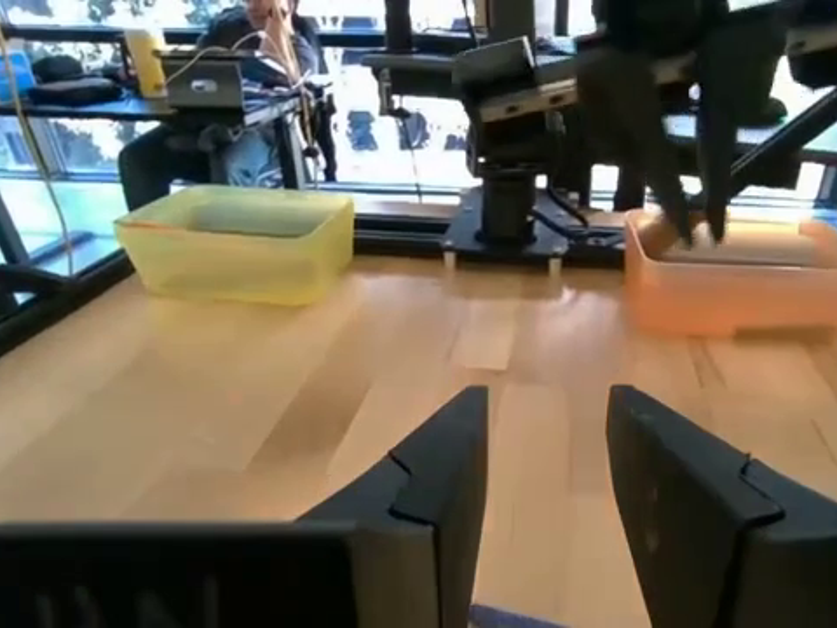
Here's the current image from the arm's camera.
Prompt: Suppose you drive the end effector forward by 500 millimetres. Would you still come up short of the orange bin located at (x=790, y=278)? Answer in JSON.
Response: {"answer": false}

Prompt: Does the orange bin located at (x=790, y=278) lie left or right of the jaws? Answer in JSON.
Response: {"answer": "right"}

